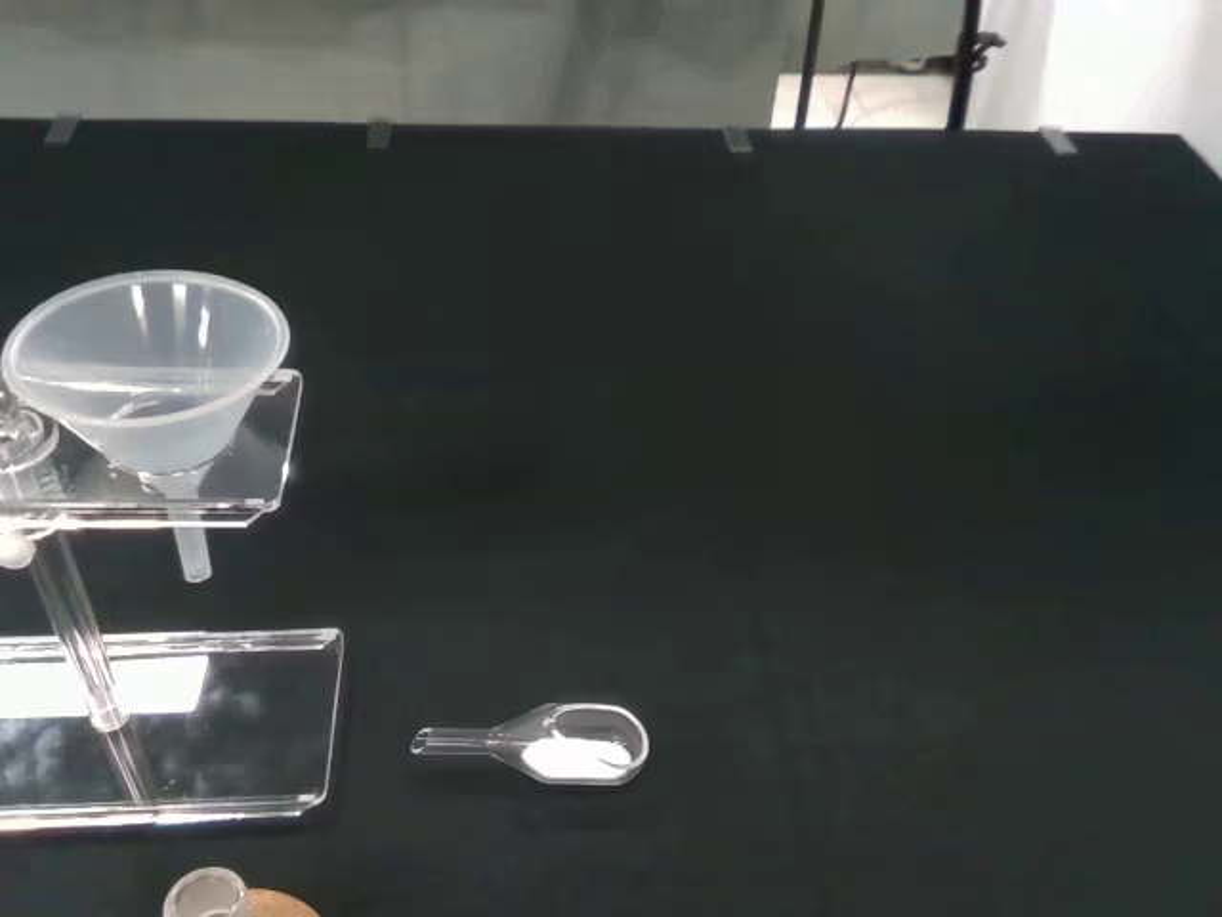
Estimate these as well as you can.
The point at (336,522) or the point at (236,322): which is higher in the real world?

The point at (236,322)

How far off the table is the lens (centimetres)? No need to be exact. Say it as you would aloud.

Forty-seven centimetres

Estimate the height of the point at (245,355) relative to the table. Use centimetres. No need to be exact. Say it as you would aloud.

Twenty centimetres

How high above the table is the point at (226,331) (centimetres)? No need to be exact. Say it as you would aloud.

Twenty centimetres

